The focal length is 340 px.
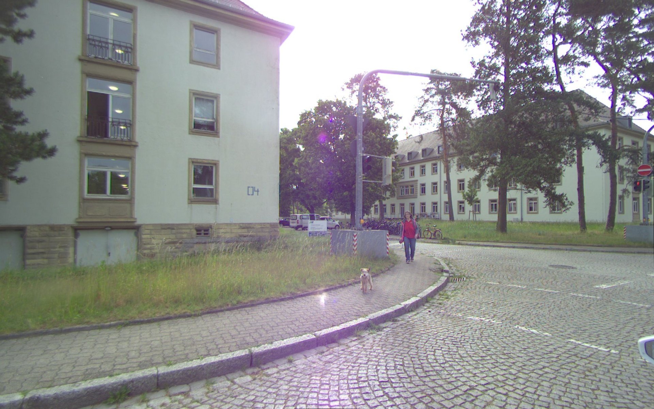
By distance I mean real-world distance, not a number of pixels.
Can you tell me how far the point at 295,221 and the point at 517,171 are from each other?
26.1 metres

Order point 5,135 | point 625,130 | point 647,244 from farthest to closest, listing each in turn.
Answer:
point 625,130, point 647,244, point 5,135

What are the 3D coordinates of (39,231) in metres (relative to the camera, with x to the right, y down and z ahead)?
(-12.36, 1.01, 14.29)

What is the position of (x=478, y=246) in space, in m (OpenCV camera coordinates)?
(7.13, 1.84, 16.10)

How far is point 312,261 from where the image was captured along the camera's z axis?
846cm

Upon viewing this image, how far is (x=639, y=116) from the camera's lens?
15977 millimetres

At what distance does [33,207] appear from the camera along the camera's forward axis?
1421cm

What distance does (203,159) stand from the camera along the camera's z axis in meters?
17.5

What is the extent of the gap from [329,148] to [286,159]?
63.0 feet

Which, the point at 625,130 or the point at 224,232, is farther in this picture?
the point at 625,130

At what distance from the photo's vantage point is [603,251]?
1422 cm

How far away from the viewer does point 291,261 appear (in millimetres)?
8673

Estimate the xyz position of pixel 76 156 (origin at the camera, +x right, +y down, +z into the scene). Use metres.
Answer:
(-11.29, -2.15, 14.96)

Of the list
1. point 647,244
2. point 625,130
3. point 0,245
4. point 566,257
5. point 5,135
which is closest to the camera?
point 5,135

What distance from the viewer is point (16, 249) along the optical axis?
1422cm

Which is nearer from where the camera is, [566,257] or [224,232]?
[566,257]

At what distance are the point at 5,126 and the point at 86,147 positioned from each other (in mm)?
3457

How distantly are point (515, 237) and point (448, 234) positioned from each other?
3.72m

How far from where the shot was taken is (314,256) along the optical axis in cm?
943

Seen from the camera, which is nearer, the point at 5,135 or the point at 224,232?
the point at 5,135

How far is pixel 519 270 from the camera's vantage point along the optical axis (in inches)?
378

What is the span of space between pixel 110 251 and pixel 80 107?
6374mm

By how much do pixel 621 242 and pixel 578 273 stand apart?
1217 cm
